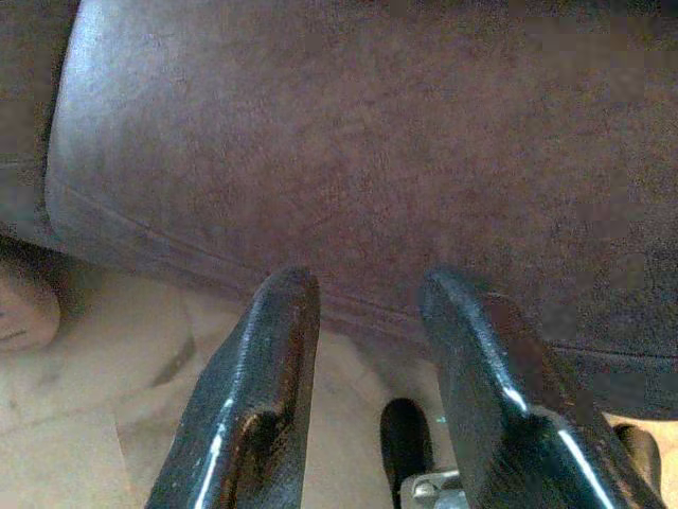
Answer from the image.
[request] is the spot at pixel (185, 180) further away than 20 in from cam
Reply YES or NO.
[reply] NO
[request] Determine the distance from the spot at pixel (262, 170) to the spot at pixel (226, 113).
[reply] Approximately 42 mm
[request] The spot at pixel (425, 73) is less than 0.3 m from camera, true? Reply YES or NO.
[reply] YES
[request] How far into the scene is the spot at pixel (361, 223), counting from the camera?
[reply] Approximately 234 mm
